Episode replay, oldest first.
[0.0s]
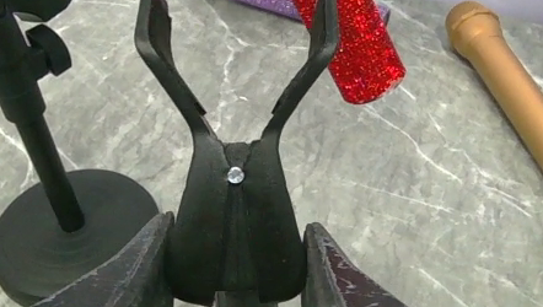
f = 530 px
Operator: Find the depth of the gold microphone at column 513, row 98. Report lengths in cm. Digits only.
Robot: 45.2
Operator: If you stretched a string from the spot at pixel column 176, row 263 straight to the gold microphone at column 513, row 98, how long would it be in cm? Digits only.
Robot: 40.8
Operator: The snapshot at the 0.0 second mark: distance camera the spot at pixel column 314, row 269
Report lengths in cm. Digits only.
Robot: 11.0
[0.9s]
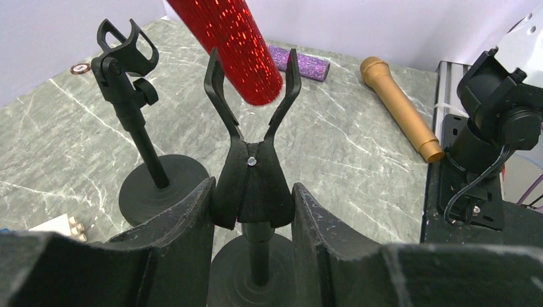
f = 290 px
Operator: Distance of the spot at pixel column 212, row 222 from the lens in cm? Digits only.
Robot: 12.1
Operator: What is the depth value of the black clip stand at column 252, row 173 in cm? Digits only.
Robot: 12.4
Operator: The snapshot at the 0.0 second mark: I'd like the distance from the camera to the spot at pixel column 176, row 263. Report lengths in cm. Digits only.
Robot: 12.1
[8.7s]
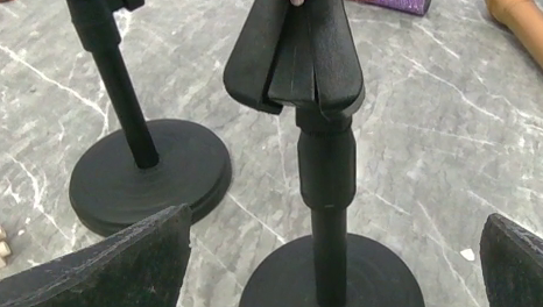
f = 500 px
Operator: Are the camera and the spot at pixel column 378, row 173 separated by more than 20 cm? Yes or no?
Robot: yes
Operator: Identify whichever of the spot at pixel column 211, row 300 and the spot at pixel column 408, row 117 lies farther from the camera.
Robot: spot at pixel column 408, row 117
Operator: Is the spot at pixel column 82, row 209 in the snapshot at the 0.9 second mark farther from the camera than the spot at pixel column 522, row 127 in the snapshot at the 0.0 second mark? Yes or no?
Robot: no
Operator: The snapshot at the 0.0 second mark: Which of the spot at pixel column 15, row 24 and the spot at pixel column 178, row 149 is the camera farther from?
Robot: spot at pixel column 178, row 149
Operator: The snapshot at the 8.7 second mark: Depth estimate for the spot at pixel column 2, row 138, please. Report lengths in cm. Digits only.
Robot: 45.6
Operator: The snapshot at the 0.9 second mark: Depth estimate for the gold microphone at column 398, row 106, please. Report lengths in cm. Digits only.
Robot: 44.9
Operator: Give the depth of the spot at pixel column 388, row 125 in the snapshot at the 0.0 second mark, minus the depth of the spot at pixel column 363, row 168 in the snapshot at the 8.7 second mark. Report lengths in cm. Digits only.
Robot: 7.5
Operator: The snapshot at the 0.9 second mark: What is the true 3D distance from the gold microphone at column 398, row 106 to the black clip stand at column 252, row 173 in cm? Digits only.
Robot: 39.6
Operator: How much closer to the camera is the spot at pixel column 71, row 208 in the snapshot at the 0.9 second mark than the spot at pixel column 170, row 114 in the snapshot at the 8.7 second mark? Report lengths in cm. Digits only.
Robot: 10.3
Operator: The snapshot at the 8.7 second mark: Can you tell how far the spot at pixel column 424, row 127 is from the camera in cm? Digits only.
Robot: 41.4
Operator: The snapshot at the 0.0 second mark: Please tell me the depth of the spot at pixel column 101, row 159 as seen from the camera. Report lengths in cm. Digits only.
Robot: 42.9
